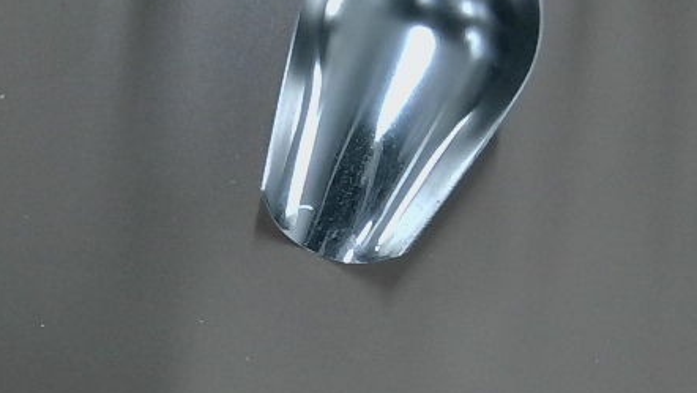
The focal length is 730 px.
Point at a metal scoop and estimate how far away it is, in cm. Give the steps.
Position in the image: (406, 86)
Endpoints: (289, 52), (508, 112)
Size in pixels = √((508 - 289)² + (112 - 52)²) = 227 px
Actual size ≈ 9.3 cm
Distance from the camera = focal length · actual size / size in pixels = 730 · 9.3 / 227 = 29.9 cm
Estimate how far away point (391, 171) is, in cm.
30.8
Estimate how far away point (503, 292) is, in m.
0.331
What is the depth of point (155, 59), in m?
0.329
